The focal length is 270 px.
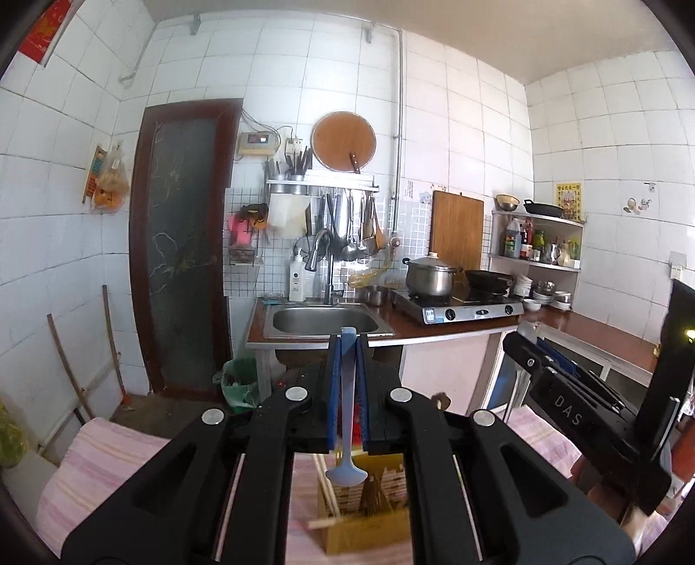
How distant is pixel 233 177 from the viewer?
1.290 metres

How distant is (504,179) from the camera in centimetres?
172.5

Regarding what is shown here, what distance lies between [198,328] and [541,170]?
283.3 cm

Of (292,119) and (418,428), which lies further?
(292,119)

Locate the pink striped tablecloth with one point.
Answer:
(100, 456)

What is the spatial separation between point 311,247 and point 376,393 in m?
1.297

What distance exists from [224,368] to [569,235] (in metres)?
2.433

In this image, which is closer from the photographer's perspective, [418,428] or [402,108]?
[418,428]

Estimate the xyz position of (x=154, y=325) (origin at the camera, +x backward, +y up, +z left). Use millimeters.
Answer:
(-1336, -301, 1203)

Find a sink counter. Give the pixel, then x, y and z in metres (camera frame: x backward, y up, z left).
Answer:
[321,321], at (-1.184, -0.198, 0.118)

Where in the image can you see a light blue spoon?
[346, 447]

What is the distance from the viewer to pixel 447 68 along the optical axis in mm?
1451

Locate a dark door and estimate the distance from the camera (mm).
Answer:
(182,244), 1304 mm

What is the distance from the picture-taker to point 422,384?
1.176 m

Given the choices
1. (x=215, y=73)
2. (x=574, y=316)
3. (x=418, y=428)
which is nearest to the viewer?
(x=418, y=428)

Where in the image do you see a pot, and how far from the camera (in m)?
(435, 273), 1.214 m

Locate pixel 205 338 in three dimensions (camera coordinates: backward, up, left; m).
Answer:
(-1.429, -0.373, 0.860)

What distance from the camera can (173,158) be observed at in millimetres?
1191

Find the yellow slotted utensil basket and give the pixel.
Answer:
[369, 509]

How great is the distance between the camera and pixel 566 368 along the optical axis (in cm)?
14.9

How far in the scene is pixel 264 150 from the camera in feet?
4.171

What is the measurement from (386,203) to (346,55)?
103.6 cm

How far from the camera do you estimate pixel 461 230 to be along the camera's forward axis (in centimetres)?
166.3
